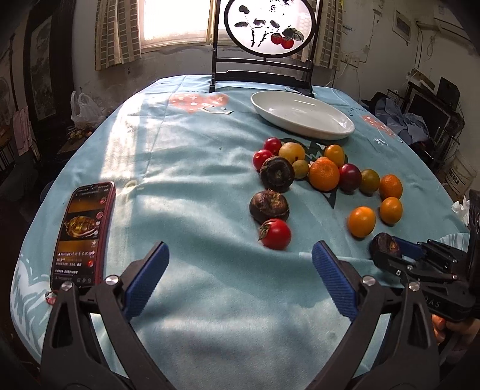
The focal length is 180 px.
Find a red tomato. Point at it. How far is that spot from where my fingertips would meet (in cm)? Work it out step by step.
Where the fingertips would meet: at (239, 238), depth ~ 13.1 cm
Red tomato: at (275, 234), depth ~ 15.9 cm
Ahead = object depth - fingertip depth = 15.9 - 13.1 = 2.8 cm
Right of the fingertips ~ 3.2 cm
Down from the fingertips ~ 0.4 cm
Distance = sqrt(ahead**2 + right**2 + down**2) = sqrt(2.8**2 + 3.2**2 + 0.4**2) = 4.3 cm
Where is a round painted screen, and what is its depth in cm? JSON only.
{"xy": [264, 33], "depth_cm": 44.5}
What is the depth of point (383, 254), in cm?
14.5
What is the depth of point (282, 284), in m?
0.145
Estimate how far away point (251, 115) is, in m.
0.393
